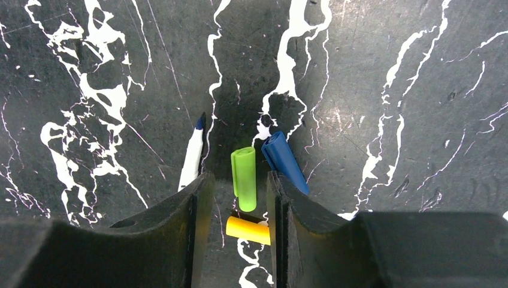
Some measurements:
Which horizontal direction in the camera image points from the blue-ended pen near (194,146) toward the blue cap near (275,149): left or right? Right.
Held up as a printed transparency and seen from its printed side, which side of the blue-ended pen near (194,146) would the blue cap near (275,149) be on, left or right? Right.
